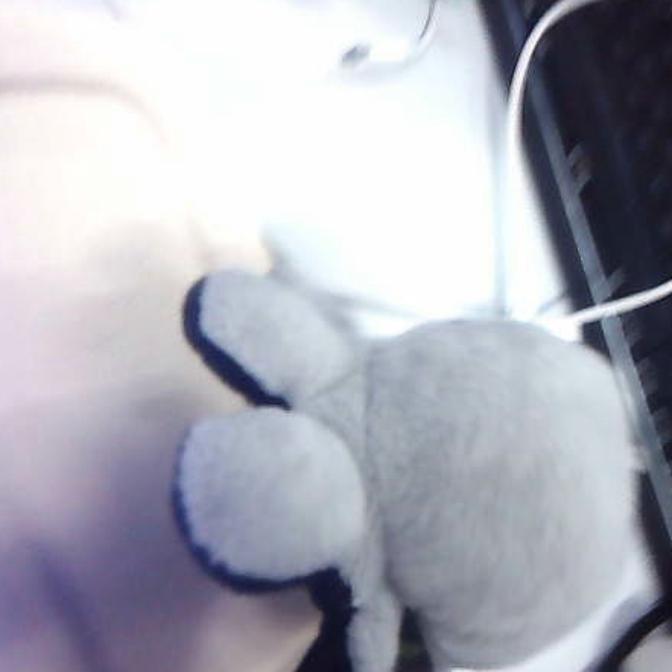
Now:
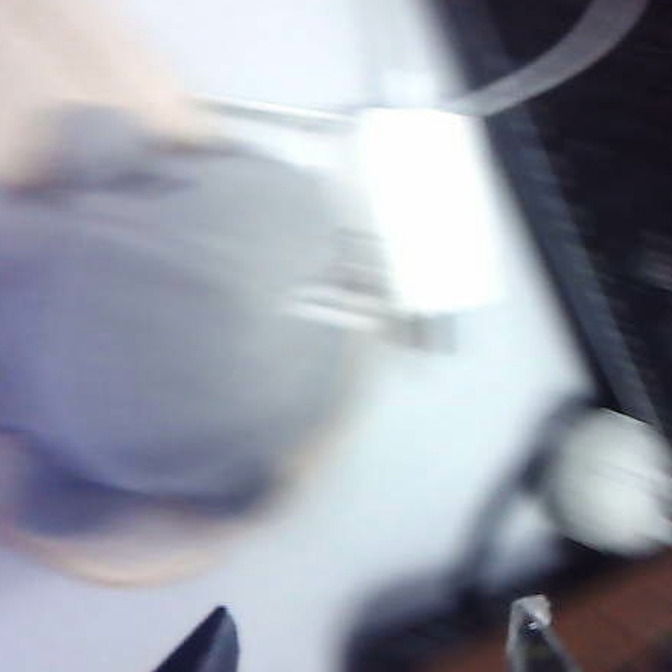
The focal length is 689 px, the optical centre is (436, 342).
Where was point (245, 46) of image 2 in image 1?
[404, 252]
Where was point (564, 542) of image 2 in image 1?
out of view
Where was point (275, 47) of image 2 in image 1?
[428, 254]
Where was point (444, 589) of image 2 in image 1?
out of view
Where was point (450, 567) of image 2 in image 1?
out of view
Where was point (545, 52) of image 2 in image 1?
[667, 281]
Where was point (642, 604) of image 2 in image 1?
out of view
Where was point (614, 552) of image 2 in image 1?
out of view
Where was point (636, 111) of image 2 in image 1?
out of view
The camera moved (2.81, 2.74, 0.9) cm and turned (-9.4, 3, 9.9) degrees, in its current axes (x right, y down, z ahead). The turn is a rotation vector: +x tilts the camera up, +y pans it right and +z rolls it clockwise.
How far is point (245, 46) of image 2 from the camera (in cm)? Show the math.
Same point in image 1: (404, 252)
Lens distortion: small
With the camera's turn undone = (404, 252) rotated by (9.4, -3, -9.9) degrees = (340, 144)
Disparity in y = 144 − 46 = 98 px
Pixels from centre = 144 − 342 = -198 px
Depth = (focal length × move down − pixels from centre × move ahead) ÷ disparity = (689 × 2.74 − (-198) × 0.9) ÷ 98 = (1887.86 − (-178.2)) ÷ 98 = 2066.06 ÷ 98 = 21.1 cm
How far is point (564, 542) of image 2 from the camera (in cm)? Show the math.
Same point in image 1: out of view, so can't triangulate
Depth by eye ≈ 32.9 cm
